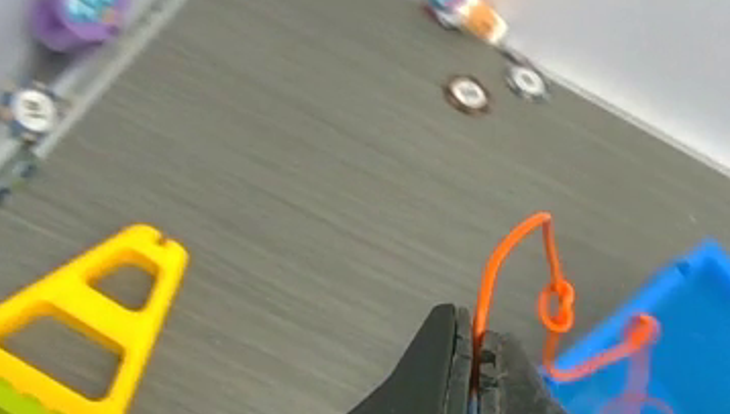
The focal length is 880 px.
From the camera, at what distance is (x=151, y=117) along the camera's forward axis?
596mm

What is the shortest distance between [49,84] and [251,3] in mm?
157

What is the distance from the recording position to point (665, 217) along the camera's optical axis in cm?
68.3

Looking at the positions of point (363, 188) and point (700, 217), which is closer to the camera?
point (363, 188)

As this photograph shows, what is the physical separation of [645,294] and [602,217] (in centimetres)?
18.9

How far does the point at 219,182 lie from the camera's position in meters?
0.580

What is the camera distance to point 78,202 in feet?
1.785

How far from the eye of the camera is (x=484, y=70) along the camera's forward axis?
0.719 metres

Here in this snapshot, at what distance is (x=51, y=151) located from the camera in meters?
0.559

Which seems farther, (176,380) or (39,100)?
(39,100)

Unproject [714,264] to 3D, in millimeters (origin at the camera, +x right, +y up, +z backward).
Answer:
(213, -35, -512)

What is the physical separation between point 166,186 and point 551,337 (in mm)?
267

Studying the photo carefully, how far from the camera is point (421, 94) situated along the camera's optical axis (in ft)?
2.229

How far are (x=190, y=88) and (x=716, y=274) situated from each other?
0.365 metres

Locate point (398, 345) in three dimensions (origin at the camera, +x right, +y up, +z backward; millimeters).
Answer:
(23, -86, -548)

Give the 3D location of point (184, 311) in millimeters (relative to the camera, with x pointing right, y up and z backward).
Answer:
(-100, -60, -522)

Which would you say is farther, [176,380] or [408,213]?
[408,213]

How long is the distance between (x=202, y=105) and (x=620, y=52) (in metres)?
0.343

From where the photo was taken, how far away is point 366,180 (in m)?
0.615

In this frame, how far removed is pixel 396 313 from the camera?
560 mm

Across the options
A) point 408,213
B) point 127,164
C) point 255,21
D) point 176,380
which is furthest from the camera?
point 255,21

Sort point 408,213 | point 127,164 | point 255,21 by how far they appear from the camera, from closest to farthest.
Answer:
1. point 127,164
2. point 408,213
3. point 255,21

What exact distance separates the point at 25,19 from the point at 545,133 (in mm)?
378
